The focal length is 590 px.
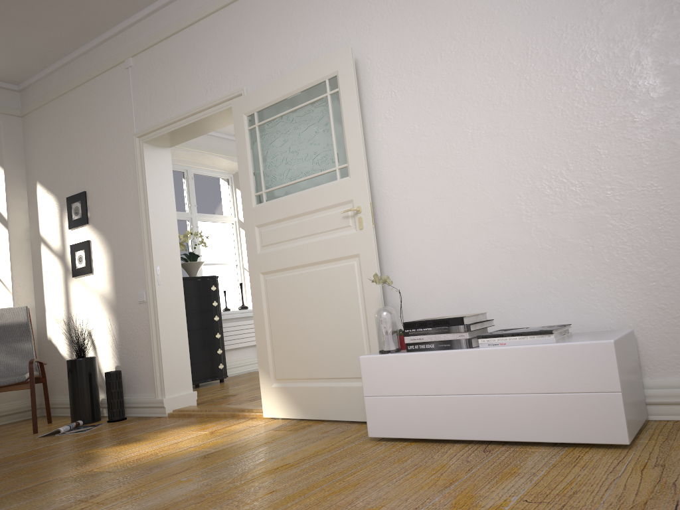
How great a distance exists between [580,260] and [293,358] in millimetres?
1838

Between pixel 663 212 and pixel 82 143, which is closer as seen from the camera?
pixel 663 212

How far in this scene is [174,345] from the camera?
15.4 feet

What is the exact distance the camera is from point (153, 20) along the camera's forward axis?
15.3 feet

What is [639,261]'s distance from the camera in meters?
2.70

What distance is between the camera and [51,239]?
5.49 m

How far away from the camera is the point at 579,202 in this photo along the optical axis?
9.36 ft

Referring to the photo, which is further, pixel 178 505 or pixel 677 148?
pixel 677 148

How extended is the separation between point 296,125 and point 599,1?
1832 mm

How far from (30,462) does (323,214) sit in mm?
2224

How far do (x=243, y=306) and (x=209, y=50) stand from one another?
4.39 m

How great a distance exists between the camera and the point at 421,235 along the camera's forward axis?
3.33 metres

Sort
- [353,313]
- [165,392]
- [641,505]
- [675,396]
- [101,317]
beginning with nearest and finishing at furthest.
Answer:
[641,505], [675,396], [353,313], [165,392], [101,317]

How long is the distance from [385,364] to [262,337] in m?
1.31

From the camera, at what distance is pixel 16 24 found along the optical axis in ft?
15.3

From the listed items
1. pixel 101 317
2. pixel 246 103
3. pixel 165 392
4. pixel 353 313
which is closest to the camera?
pixel 353 313

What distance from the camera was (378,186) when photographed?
3491 millimetres

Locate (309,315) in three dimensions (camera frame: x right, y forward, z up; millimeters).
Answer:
(-336, 3632, -367)

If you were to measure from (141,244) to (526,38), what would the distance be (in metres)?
3.30

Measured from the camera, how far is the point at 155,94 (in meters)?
4.65

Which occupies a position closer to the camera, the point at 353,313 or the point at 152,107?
the point at 353,313

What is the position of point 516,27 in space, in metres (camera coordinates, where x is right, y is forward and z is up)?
(0.79, 3.03, 1.17)

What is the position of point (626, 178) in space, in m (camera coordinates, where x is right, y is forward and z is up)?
(1.22, 2.74, 0.36)
